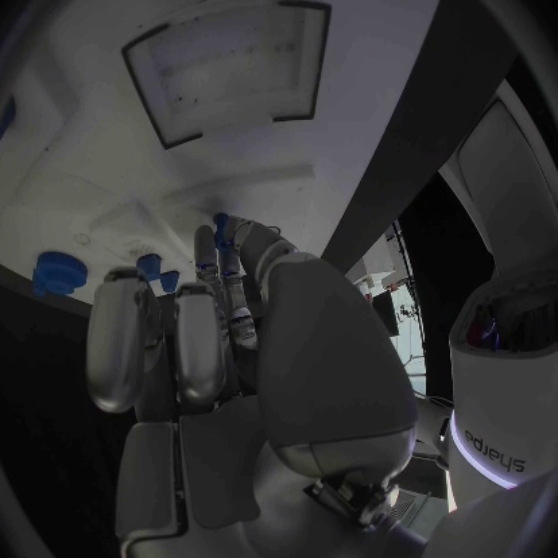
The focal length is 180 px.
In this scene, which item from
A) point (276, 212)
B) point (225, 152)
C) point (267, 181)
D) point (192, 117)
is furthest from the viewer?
point (276, 212)

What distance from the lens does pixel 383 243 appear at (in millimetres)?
1728

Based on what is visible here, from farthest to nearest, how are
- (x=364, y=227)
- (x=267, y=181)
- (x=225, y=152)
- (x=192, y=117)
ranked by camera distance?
(x=364, y=227) > (x=267, y=181) > (x=225, y=152) > (x=192, y=117)

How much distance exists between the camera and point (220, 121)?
62 millimetres

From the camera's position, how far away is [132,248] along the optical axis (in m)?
0.130

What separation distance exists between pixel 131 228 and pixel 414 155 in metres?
0.244

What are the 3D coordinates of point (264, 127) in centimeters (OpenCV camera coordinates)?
(-0.7, -6.6, 8.6)

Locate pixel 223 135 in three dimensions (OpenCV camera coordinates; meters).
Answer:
(-0.029, -0.062, 0.084)

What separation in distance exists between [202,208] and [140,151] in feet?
0.180

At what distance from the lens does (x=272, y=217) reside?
0.501 ft

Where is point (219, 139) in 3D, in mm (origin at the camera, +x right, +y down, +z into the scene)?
(-32, -62, 85)

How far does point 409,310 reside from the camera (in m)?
3.127

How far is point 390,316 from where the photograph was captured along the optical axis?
146.8 cm

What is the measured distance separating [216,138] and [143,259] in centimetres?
12.0

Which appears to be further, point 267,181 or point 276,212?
point 276,212

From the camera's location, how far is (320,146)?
0.343 feet

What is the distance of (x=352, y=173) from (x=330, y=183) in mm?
20

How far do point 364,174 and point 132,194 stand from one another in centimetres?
17.6

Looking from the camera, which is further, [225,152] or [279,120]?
[225,152]

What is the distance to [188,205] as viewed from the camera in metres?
0.113

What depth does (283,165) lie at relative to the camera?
0.111 m

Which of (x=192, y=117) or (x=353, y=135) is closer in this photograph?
(x=192, y=117)

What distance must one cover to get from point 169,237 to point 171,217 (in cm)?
2.6
